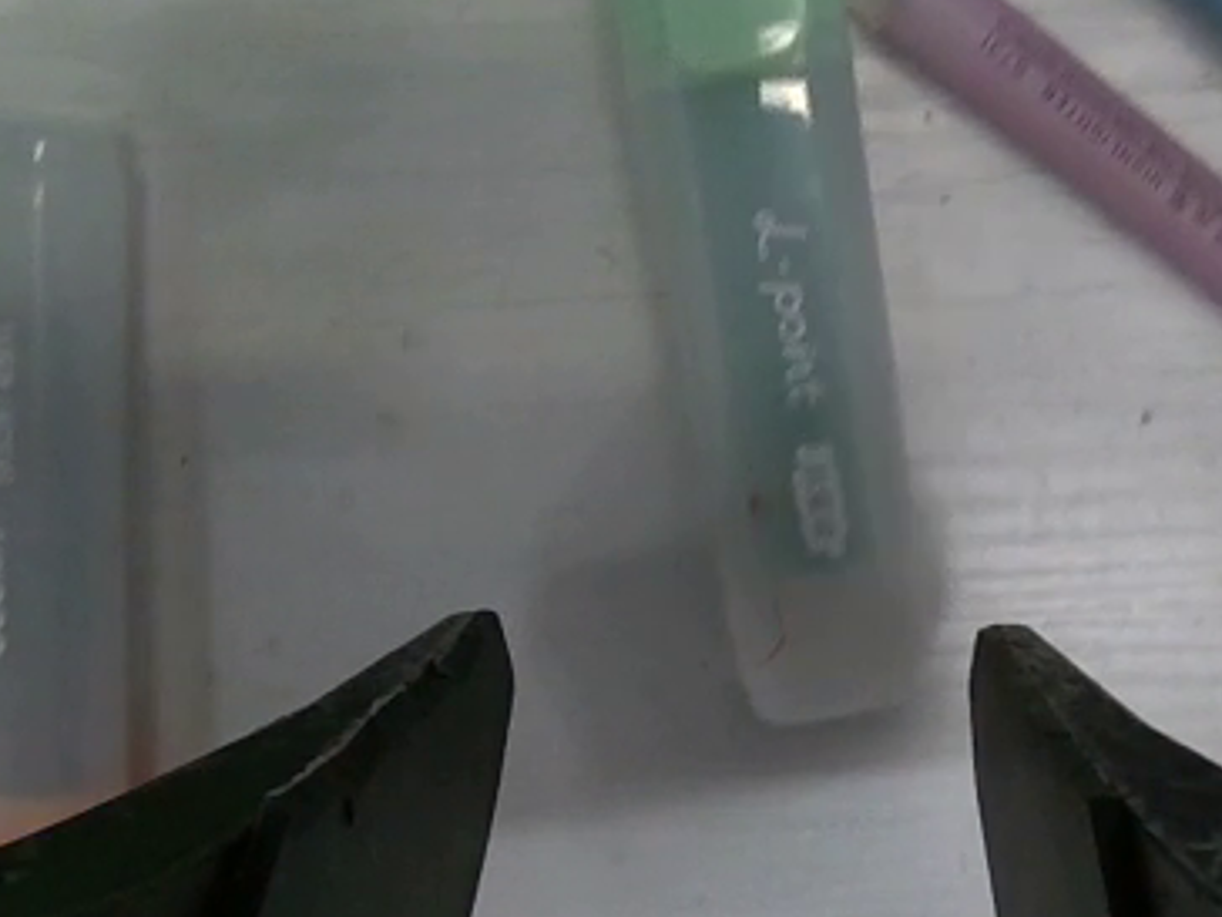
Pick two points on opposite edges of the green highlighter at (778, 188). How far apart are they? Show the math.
True size ≈ 2.5 cm
Edges: (646, 209), (864, 175)
Apparent size = √((864 - 646)² + (209 - 175)²) = 221 px
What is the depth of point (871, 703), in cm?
16.6
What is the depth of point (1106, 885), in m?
0.085
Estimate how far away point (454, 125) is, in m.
0.145
